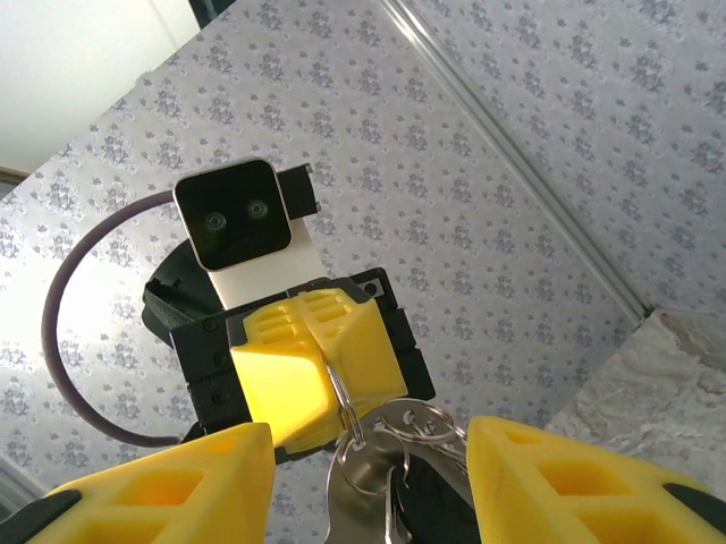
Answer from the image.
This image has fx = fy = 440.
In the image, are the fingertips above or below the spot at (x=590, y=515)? above
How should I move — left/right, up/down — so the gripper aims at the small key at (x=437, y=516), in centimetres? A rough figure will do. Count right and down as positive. 2, 3
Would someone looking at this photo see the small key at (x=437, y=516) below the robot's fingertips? yes
